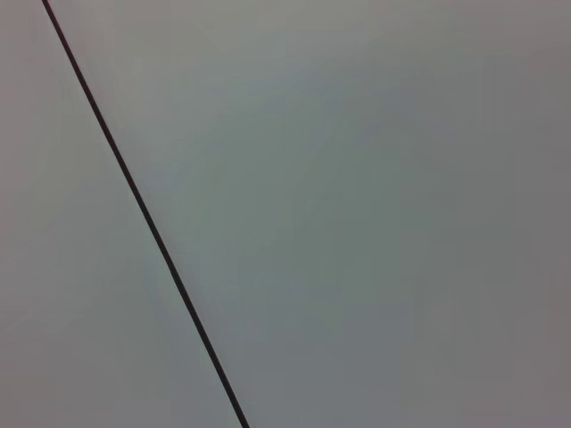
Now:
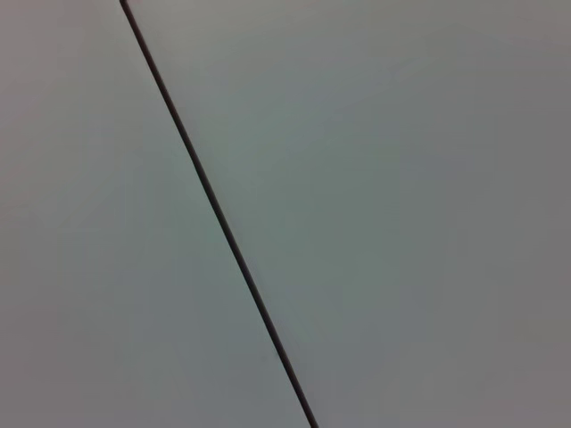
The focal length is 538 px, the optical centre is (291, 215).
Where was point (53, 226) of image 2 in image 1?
[49, 331]
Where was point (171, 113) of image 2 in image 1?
[150, 229]
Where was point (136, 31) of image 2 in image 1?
[121, 162]
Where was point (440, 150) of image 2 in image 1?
[377, 249]
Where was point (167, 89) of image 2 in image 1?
[147, 209]
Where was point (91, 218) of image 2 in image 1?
[81, 322]
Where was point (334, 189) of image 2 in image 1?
[290, 286]
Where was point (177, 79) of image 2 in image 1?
[155, 200]
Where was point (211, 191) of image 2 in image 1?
[186, 293]
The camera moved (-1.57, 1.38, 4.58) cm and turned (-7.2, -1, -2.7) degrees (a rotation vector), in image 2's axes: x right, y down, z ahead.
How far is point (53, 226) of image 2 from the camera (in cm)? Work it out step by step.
In image 1: (49, 331)
Lens distortion: small
Corrected for the turn = (49, 331) rotated by (7.2, 1, 2.7) degrees = (61, 250)
Disparity in y = 250 - 226 = 24 px
Pixels from centre = 250 - 215 = 35 px
Depth = (focal length · move down - pixels from centre · move ahead) / disparity = (538 · 1.38 - 35 · 4.58) / 24 = (742.44 - 160.3) / 24 = 582.14 / 24 = 24.3 cm
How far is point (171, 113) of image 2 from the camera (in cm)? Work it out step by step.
In image 1: (150, 229)
Lens distortion: small
Corrected for the turn = (150, 229) rotated by (7.2, 1, 2.7) degrees = (160, 155)
Disparity in y = 155 - 113 = 42 px
Pixels from centre = 155 - 215 = -60 px
Depth = (focal length · move down - pixels from centre · move ahead) / disparity = (538 · 1.38 - (-60) · 4.58) / 42 = (742.44 - (-274.8)) / 42 = 1017.24 / 42 = 24.2 cm
